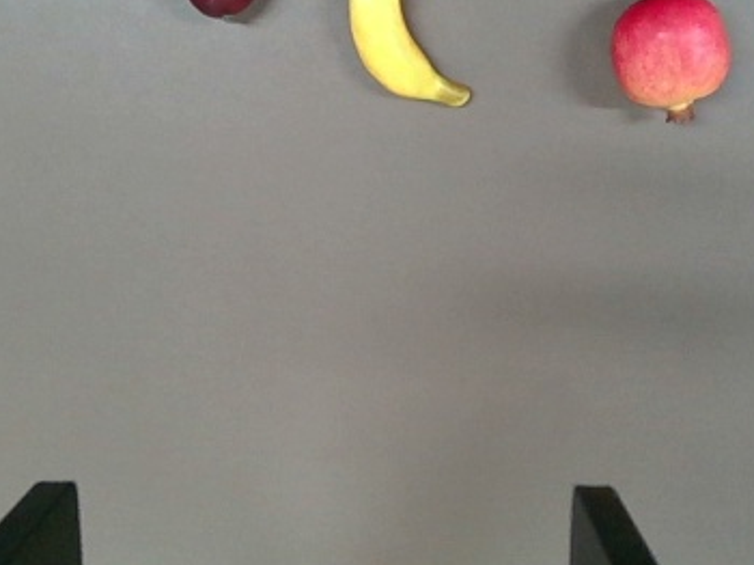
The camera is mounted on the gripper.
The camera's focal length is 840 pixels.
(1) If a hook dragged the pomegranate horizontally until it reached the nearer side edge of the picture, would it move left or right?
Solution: right
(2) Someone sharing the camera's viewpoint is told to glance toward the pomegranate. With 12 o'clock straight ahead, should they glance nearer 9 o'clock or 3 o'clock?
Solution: 3 o'clock
